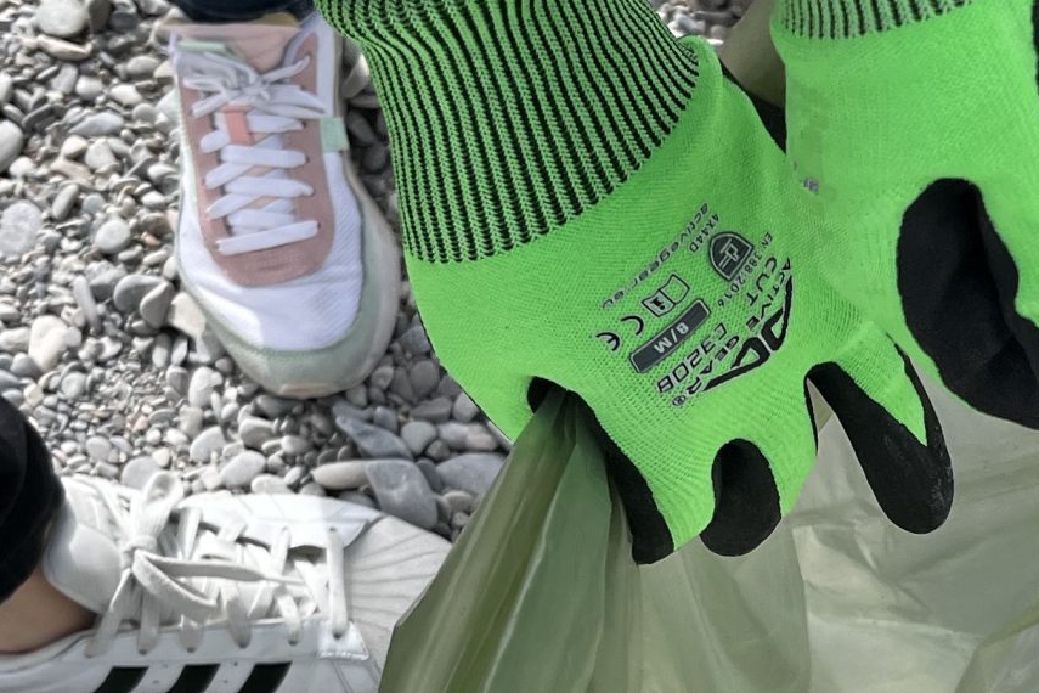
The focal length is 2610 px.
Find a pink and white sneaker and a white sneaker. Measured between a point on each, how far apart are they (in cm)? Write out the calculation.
Pink and white sneaker: pixel (278, 208), depth ≈ 108.8 cm
White sneaker: pixel (191, 606), depth ≈ 99.4 cm
Difference across the image ≈ 16.6 cm
Depth difference = 108.8 − 99.4 = 9.4 cm
Total distance = √(difference across the image² + depth difference²) = √(16.6² + 9.4²) = 19.1 cm
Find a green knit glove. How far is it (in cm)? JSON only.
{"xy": [947, 15], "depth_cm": 58.9}
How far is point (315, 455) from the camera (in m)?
1.108
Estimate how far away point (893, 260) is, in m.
0.612
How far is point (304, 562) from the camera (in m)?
1.034
